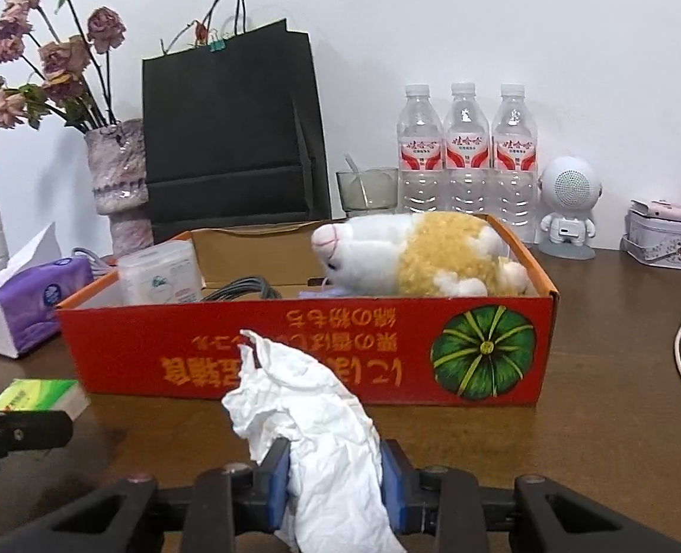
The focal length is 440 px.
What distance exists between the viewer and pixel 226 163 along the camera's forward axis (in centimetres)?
58.0

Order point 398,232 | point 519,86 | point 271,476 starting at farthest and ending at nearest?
point 519,86 > point 398,232 > point 271,476

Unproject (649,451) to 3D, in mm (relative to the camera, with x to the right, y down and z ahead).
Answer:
(171, 89, 184)

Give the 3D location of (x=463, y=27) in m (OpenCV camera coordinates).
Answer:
(0.170, -0.360, 0.539)

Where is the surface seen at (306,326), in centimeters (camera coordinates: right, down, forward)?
(-1.9, 2.7, 24.0)

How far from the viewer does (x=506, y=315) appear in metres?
0.220

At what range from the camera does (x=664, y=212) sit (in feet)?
1.529

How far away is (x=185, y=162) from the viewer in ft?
1.952

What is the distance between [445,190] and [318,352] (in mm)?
400

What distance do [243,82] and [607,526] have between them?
60.2 centimetres

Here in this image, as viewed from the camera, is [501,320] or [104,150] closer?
[501,320]

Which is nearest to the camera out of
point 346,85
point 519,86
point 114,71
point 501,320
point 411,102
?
point 501,320

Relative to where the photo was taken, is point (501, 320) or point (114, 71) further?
point (114, 71)

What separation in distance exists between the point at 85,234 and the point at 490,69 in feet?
2.751

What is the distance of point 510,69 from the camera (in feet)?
1.774

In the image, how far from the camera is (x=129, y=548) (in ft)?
0.184

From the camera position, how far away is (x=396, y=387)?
246 mm

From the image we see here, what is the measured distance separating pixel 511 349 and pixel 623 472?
0.302ft

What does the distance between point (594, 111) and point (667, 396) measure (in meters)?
0.454

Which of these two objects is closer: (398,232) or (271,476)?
(271,476)

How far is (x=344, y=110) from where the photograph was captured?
62.8 cm

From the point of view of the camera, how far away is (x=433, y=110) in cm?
56.9

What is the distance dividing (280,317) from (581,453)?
181mm
